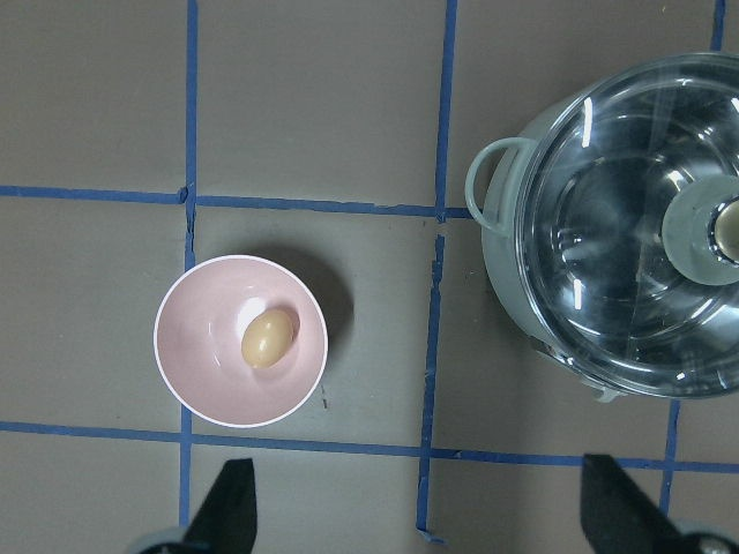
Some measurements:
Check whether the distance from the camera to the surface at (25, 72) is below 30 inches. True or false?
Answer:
true
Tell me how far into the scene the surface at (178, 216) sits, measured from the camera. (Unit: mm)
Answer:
About 519 millimetres from the camera.
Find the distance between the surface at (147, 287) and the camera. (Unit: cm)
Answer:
52.7 centimetres or so.
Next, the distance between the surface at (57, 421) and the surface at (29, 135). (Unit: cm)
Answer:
Roughly 28.5 centimetres.
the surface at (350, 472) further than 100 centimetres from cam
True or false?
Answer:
false
